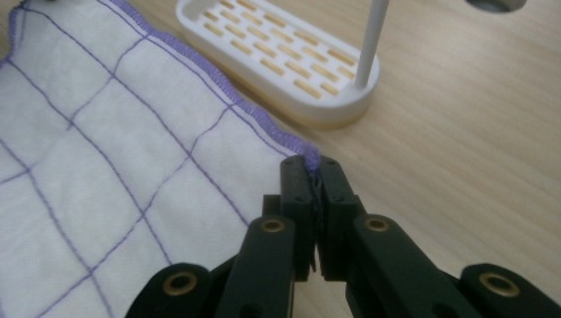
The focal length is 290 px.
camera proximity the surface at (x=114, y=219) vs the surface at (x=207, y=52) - the surface at (x=114, y=219)
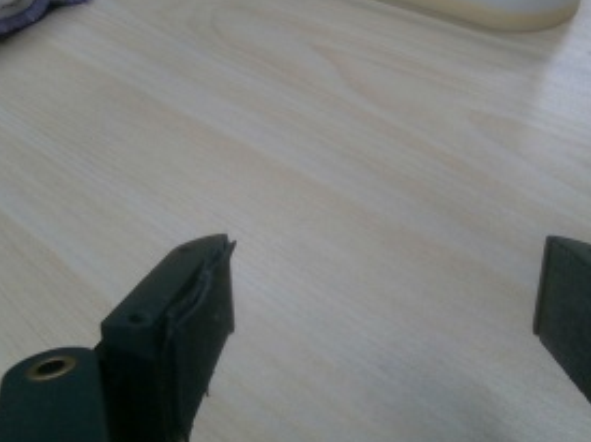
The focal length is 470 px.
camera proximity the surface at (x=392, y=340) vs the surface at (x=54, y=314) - the surface at (x=392, y=340)
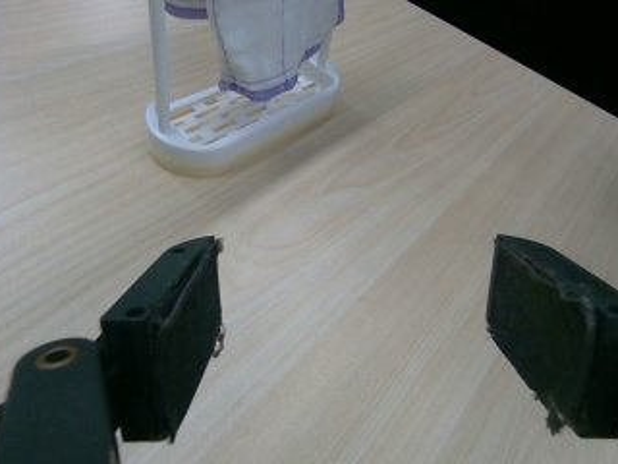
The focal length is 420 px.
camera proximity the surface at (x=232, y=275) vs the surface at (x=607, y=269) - the surface at (x=232, y=275)
